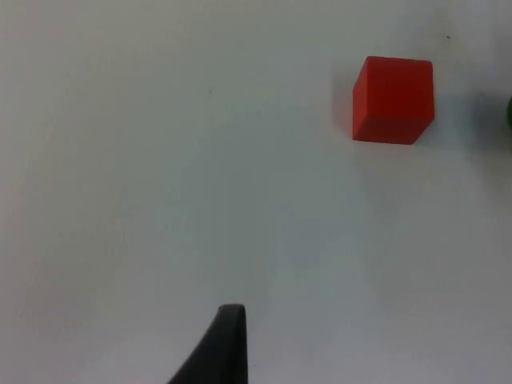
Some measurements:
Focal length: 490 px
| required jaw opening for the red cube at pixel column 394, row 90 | 6.4 cm. |
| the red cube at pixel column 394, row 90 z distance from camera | 35.3 cm. |
